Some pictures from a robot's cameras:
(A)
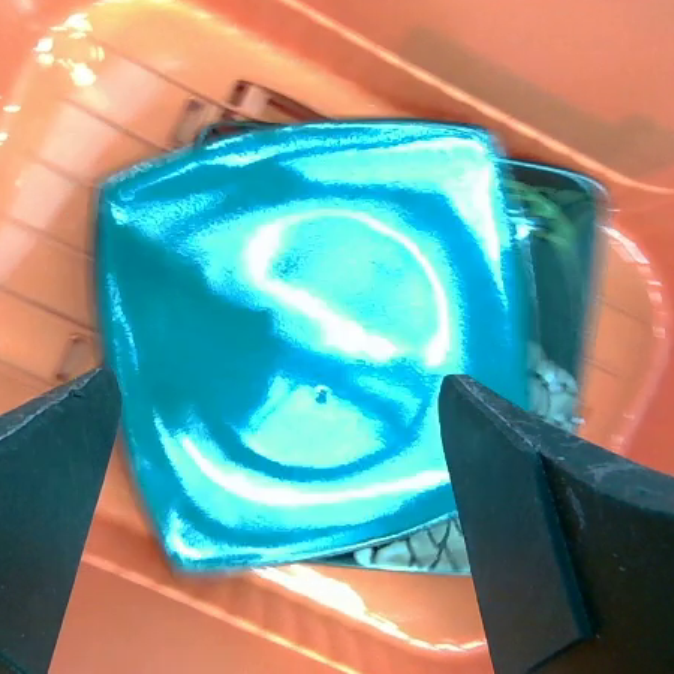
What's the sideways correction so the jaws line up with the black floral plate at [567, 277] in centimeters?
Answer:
right by 13.3
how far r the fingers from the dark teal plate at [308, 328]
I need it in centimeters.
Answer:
8.2
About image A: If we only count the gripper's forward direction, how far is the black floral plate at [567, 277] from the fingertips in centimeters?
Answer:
11.1
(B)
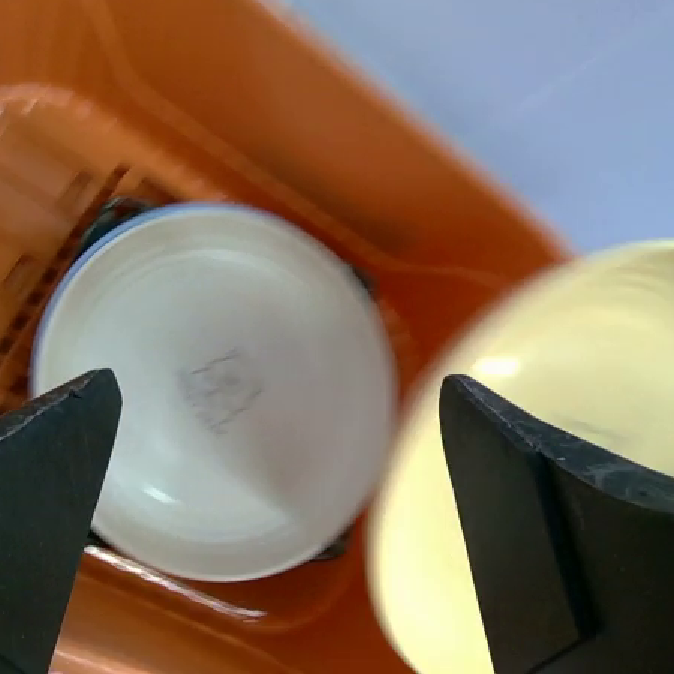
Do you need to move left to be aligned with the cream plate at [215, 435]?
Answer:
yes
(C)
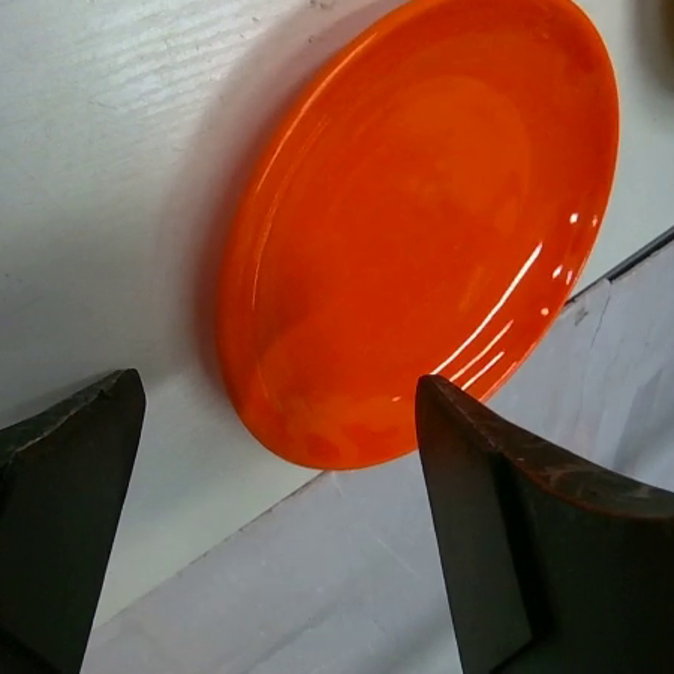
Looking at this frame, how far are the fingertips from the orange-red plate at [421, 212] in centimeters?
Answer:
7.0
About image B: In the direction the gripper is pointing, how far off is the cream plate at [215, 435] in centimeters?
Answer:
7.0
